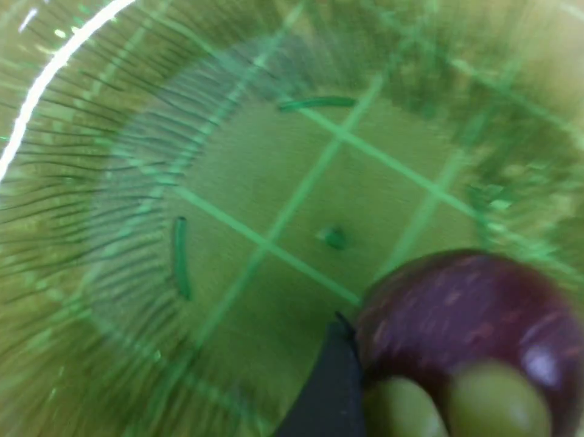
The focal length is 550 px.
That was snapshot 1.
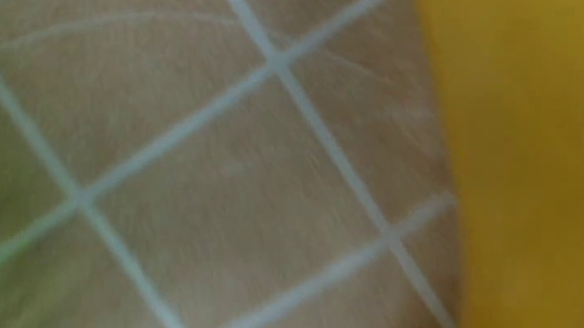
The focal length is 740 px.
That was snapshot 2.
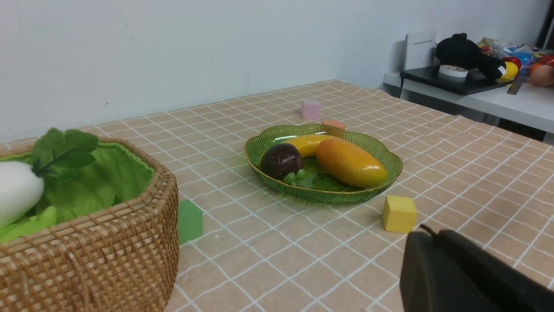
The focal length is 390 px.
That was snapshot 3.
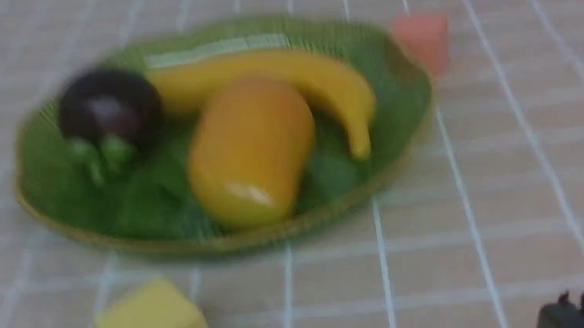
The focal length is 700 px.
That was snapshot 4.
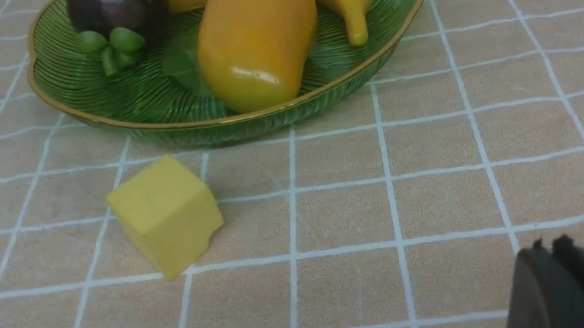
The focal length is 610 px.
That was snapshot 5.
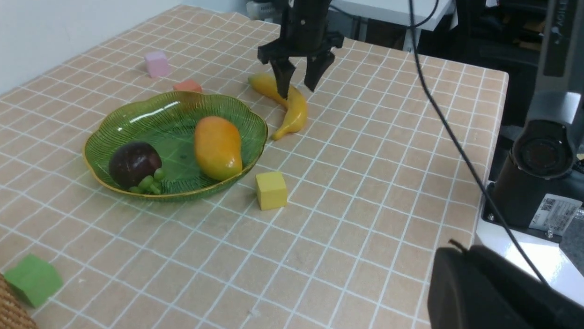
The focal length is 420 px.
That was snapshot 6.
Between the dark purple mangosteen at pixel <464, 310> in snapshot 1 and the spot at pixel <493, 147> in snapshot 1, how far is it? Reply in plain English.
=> Roughly 126 mm.
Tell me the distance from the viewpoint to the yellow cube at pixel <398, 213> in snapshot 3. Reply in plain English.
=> About 514 mm from the camera.
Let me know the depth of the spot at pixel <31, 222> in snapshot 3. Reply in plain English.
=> 360 mm or so.
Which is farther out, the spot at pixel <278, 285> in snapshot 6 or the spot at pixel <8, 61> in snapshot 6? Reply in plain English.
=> The spot at pixel <8, 61> in snapshot 6.
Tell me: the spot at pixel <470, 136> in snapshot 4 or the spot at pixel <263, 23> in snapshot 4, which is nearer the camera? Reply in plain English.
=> the spot at pixel <470, 136> in snapshot 4
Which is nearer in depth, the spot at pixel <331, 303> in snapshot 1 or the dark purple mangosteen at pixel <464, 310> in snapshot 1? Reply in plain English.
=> The dark purple mangosteen at pixel <464, 310> in snapshot 1, by the look of it.
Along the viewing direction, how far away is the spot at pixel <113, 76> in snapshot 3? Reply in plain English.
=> Close to 758 mm.
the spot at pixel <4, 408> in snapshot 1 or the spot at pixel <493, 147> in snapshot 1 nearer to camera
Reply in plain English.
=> I'd say the spot at pixel <4, 408> in snapshot 1.
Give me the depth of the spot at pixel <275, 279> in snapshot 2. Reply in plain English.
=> 161 mm or so.
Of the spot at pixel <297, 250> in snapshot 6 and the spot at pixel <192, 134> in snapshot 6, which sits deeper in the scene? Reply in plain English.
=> The spot at pixel <192, 134> in snapshot 6 is the more distant one.
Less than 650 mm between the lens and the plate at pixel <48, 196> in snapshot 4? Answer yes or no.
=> Yes.
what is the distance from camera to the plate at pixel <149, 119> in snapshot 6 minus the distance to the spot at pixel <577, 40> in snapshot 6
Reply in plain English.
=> 300 mm.
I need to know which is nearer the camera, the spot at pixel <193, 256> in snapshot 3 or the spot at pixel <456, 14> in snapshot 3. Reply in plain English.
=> The spot at pixel <193, 256> in snapshot 3, I think.
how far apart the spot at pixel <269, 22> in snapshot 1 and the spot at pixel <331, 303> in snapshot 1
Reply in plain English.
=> The distance is about 106 mm.
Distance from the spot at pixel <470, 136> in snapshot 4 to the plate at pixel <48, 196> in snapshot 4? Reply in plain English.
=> It comes to 250 mm.
